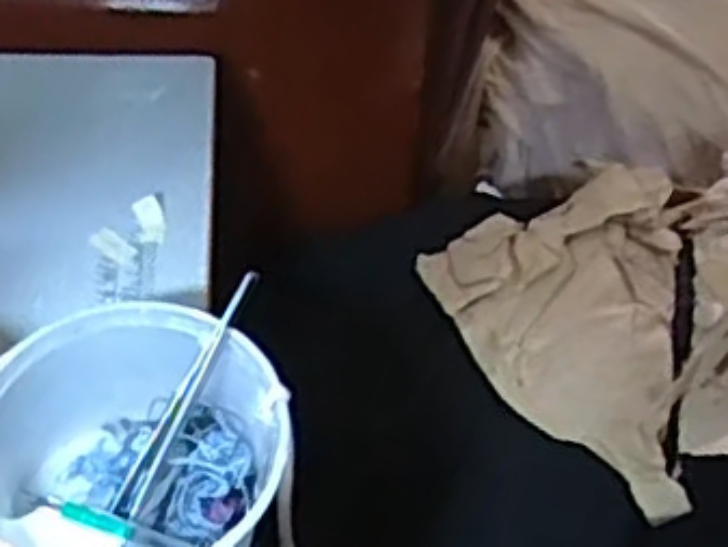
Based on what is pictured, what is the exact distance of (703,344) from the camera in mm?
638

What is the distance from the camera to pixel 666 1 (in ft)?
3.232

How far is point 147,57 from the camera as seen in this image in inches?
26.12

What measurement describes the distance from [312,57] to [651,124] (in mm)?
388

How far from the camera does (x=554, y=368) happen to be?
2.123ft

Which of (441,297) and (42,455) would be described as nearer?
(42,455)

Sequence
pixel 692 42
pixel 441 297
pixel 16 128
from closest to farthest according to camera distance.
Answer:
pixel 16 128 → pixel 441 297 → pixel 692 42

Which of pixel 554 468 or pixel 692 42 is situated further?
pixel 692 42

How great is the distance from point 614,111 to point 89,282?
1.789 feet

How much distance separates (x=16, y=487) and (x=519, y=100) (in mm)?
622

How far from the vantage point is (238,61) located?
68.5 cm

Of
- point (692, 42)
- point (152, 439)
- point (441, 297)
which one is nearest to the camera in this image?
point (152, 439)

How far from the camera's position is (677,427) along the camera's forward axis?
0.627m

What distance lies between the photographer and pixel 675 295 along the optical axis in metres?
0.684

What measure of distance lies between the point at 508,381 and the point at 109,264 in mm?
218

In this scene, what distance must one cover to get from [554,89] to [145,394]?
57.4 centimetres

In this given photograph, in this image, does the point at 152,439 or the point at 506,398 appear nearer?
the point at 152,439

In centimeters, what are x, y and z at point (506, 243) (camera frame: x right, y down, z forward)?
(8.1, -1.7, 69.5)

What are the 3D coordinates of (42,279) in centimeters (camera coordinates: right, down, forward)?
(-14.7, 0.3, 55.7)

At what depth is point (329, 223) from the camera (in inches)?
28.88

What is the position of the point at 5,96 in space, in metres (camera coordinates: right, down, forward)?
(-0.187, -0.092, 0.633)

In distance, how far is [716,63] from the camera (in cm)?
98.5

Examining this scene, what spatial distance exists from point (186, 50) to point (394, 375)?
22.4cm
